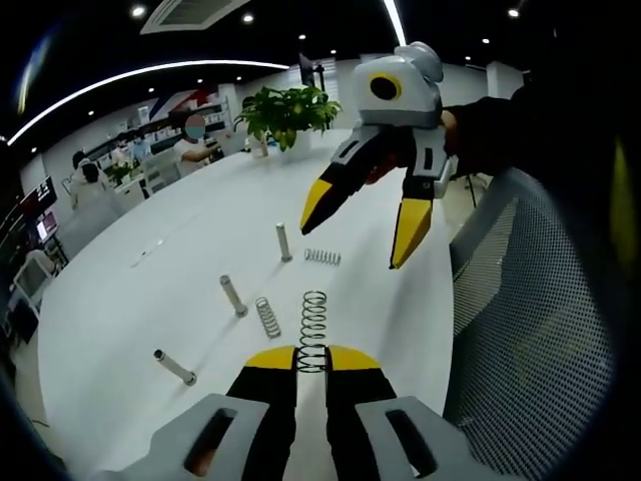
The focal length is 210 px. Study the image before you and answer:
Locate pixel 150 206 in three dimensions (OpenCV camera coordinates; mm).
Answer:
(-687, -176, 674)

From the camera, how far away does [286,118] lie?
0.67m

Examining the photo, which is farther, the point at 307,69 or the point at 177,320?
the point at 307,69

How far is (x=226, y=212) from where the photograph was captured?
0.48 m

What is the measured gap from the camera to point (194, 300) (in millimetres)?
260

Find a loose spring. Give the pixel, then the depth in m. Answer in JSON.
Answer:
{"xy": [267, 318], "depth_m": 0.229}

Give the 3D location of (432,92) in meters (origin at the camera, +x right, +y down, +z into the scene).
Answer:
(0.097, -0.131, 0.120)

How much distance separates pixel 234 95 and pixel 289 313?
23.759 feet

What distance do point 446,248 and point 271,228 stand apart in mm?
308

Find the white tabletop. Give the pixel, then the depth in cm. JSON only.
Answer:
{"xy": [151, 291], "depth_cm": 28.0}

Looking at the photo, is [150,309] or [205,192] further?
[205,192]

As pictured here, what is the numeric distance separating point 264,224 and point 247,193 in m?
0.22

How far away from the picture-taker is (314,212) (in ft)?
0.58

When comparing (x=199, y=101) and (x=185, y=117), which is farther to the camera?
(x=199, y=101)

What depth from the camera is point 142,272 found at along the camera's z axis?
32.6cm

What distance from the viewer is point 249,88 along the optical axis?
4.94 m

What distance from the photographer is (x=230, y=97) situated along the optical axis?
4.90 m

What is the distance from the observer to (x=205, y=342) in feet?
0.67

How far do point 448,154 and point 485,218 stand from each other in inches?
6.64
